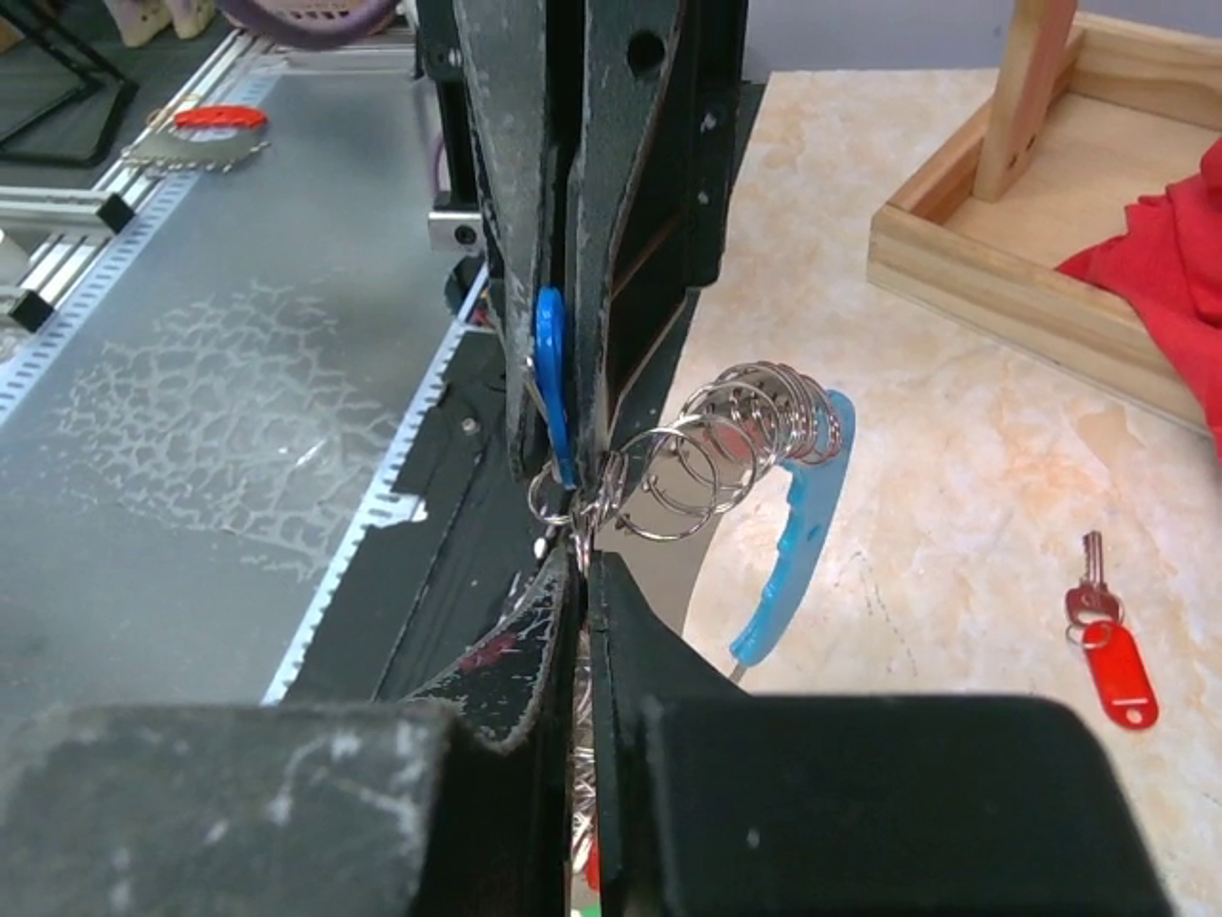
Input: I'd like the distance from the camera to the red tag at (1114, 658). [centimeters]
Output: 33.9 centimetres
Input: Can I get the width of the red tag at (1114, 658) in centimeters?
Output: 2.2 centimetres
